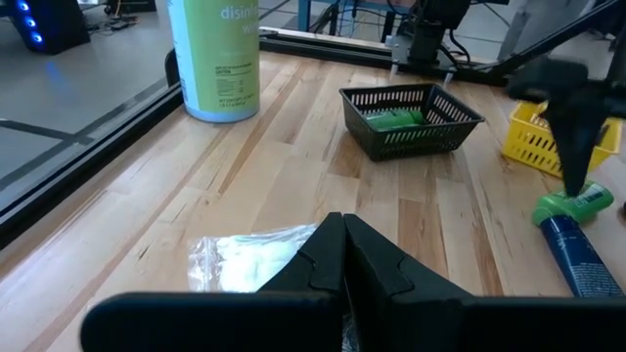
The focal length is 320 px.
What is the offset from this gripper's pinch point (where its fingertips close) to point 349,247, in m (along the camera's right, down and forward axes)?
(-0.001, 0.000, -0.024)

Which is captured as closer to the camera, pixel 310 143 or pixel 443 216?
pixel 443 216

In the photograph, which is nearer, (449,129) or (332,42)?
(449,129)

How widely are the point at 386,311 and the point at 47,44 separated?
4.031 m

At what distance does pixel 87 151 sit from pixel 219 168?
140 mm

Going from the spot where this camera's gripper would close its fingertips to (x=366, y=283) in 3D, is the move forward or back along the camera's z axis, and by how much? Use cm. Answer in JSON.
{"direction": "back", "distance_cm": 3.6}

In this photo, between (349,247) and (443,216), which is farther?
(443,216)

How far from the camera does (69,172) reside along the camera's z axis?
12.21 inches

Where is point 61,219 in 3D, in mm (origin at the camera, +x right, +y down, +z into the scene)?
(-230, 37, 284)

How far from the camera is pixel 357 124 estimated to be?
0.396 m

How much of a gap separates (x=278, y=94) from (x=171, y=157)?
0.725 feet

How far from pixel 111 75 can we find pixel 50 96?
0.502 metres

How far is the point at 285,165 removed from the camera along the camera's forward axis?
1.224ft

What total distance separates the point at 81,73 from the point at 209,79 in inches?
120.49

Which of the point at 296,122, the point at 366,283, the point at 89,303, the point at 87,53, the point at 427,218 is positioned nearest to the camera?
the point at 366,283

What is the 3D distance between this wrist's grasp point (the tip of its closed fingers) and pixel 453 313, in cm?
7.2

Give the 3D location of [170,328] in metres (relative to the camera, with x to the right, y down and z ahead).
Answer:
(-0.016, 0.017, 0.035)

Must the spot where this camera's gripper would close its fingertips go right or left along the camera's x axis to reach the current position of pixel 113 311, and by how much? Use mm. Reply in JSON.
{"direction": "left", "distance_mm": 32}

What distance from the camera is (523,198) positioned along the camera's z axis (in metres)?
0.359

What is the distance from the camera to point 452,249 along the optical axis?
0.293 meters

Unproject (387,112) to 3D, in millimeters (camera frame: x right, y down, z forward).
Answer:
(101, -91, 439)

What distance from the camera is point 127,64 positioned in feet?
9.574

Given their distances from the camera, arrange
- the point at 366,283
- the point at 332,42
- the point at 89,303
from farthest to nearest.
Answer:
the point at 332,42 → the point at 89,303 → the point at 366,283

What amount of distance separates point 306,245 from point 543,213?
1.102 ft

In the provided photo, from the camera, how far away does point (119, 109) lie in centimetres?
225.9

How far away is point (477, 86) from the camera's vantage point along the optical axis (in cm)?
62.0

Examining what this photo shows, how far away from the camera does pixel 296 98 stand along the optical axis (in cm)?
51.6
